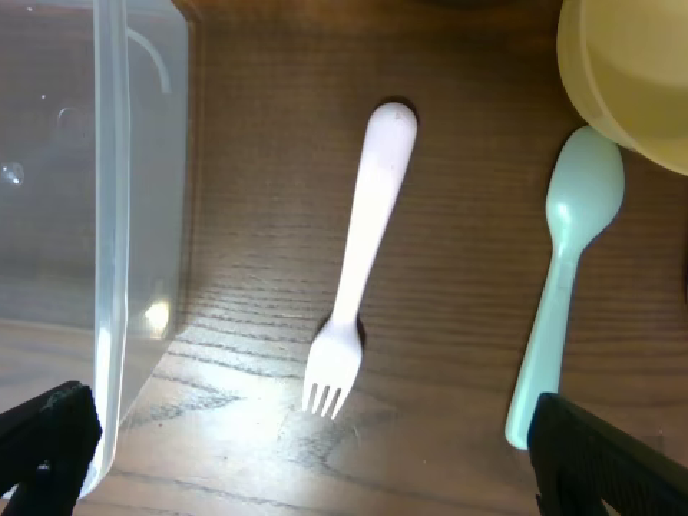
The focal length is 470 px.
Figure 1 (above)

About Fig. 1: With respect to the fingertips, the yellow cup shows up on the right side of the frame.
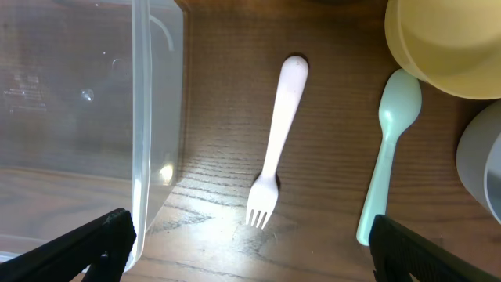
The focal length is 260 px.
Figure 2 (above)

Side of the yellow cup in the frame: right.
